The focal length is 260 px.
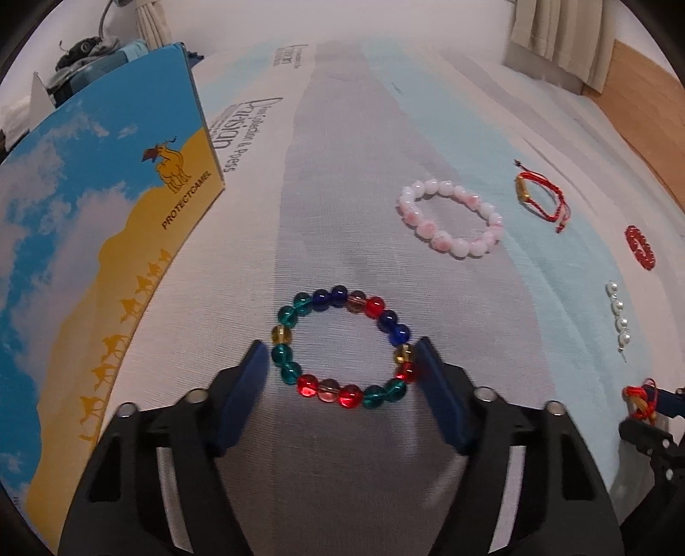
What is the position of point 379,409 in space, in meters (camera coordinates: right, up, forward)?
(0.016, -0.054, 0.101)

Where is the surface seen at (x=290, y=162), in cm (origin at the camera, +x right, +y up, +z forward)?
(-4.3, 10.2, 20.7)

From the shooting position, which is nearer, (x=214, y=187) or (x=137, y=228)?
(x=137, y=228)

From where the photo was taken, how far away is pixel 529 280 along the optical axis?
0.453 feet

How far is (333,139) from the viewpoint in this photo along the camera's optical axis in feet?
0.780

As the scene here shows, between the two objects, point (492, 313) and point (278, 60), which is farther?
point (278, 60)

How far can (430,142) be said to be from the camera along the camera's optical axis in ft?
0.790

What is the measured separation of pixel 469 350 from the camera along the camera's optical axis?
11.5cm

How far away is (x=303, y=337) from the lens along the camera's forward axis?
0.119 meters

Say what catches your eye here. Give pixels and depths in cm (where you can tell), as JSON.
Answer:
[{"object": "striped cloth", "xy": [343, 171], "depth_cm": 19.6}, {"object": "pink bead bracelet", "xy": [450, 218]}]

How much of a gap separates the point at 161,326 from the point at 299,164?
6.46 inches

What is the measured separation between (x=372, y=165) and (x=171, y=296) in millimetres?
179

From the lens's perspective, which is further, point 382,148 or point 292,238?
point 382,148

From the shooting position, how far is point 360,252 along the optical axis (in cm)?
14.7

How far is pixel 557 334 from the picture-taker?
11.8cm

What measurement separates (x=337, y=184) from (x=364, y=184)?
2.0 cm

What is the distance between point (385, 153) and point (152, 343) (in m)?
0.233

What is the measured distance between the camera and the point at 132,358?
0.108 meters
